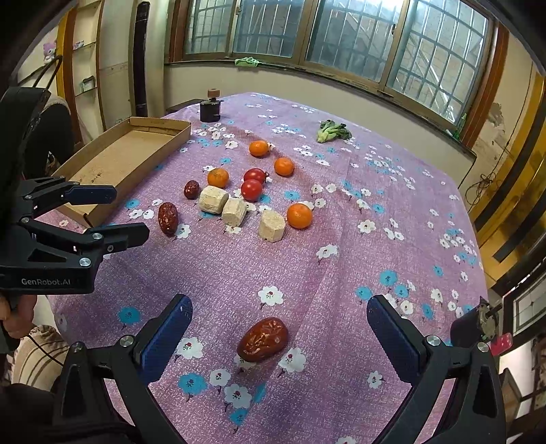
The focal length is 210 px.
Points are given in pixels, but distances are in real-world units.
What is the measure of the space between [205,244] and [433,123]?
1.465 meters

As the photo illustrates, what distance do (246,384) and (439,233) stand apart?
421mm

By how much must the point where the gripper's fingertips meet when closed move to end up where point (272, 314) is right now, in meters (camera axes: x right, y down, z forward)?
(-0.007, 0.042, 0.070)

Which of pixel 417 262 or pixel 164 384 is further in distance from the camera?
pixel 417 262

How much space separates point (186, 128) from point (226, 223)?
0.873 feet

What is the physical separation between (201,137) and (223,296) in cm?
37.8

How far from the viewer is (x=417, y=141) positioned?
1.047 m

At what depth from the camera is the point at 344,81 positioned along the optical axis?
1056mm

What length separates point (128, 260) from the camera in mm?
199

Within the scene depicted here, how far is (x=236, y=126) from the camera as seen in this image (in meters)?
0.480

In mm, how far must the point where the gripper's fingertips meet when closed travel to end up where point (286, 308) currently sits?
84

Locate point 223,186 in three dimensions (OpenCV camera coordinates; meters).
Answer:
(-0.083, -0.073, 0.302)

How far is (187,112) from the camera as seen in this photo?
1.626 ft

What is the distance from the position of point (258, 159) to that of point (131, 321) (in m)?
0.335

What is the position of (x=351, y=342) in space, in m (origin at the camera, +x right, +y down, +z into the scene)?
(0.075, 0.111, 0.188)

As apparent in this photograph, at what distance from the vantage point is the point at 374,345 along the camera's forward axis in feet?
0.612

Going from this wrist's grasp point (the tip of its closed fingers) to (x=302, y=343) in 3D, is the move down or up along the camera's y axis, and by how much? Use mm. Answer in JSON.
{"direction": "down", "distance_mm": 55}

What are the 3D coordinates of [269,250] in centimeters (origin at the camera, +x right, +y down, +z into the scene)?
(-1.0, 1.8, 24.8)

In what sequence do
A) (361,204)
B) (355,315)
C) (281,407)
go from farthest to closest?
(361,204), (355,315), (281,407)

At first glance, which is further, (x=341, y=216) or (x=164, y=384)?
(x=341, y=216)

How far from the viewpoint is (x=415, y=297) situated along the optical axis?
0.229 metres

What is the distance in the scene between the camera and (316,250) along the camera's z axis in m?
0.250

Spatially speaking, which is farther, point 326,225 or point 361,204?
point 361,204

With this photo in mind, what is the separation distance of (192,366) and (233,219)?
0.171 metres

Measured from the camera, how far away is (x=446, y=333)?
7.72 inches

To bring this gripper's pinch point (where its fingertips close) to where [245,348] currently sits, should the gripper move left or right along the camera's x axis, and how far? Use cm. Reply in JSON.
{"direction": "left", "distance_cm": 2.9}

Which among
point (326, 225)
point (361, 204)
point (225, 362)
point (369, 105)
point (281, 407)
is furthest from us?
point (369, 105)
